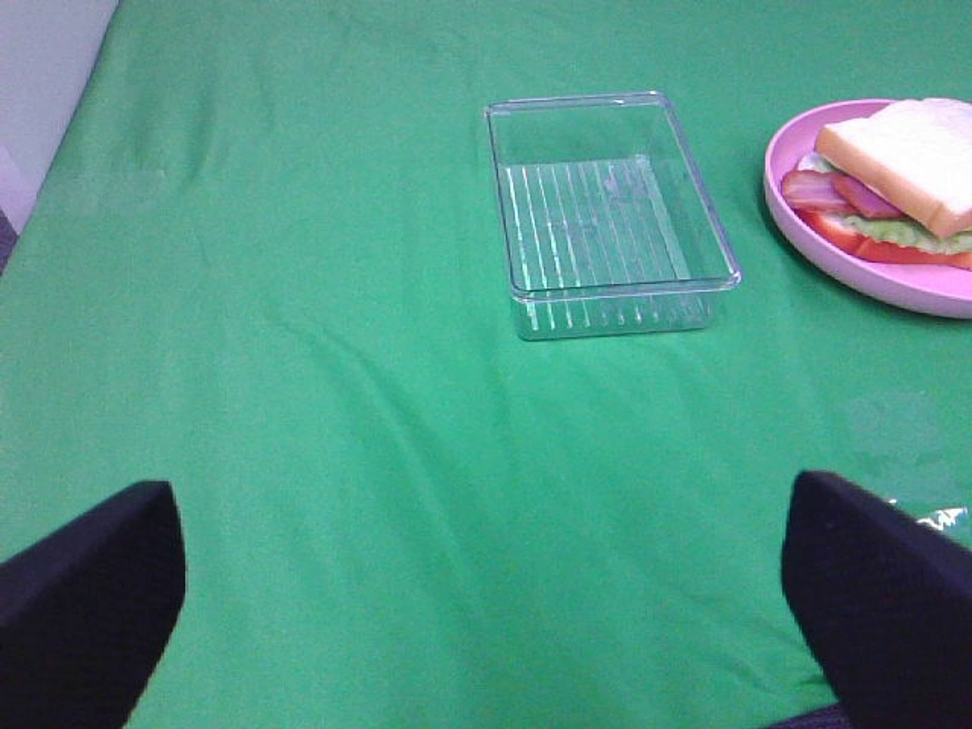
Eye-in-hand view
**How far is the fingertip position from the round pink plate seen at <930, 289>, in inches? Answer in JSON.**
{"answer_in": 16.8}

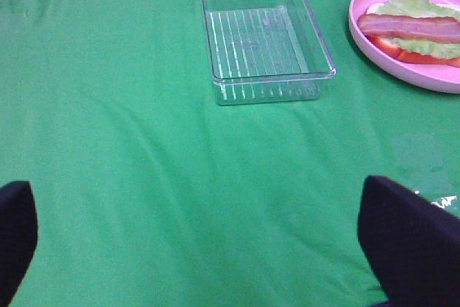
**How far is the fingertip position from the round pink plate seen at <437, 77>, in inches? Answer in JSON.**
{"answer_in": 16.8}

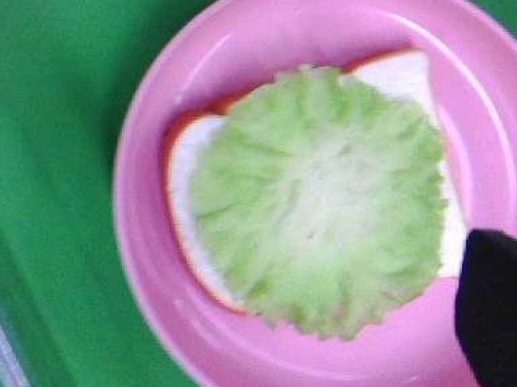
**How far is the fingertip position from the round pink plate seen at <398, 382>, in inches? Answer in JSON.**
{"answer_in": 9.0}

